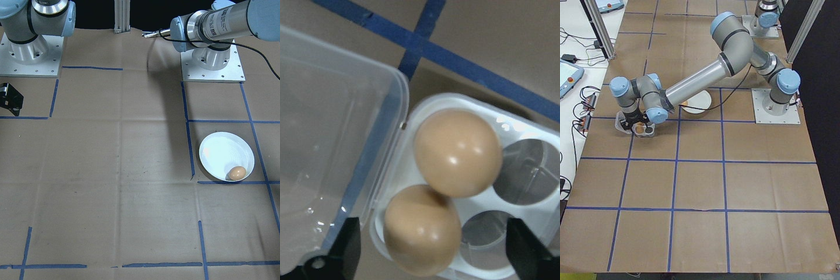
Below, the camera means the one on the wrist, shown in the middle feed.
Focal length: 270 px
### Answer this for the image: the egg tray located at 543,232 closer to the camera than the spot at 520,252? Answer in JSON.
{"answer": false}

### I'm checking: the spot at 316,168 further than 5 inches from the camera? Answer in JSON.
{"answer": true}

### Determine whether the spot at 341,144 is positioned at a distance of less than 4 inches from the camera. Answer in JSON.
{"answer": false}

### Let me know the depth of the spot at 299,22. In inches, please. Answer in JSON.
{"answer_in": 5.9}

### Range to the spot at 341,138 in inches? Answer in JSON.
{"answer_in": 6.6}

### Estimate the camera's range to the spot at 404,98. In inches, please. Answer in JSON.
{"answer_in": 6.4}

### Say the depth of the spot at 449,73. In inches, please. Answer in JSON.
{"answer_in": 6.5}

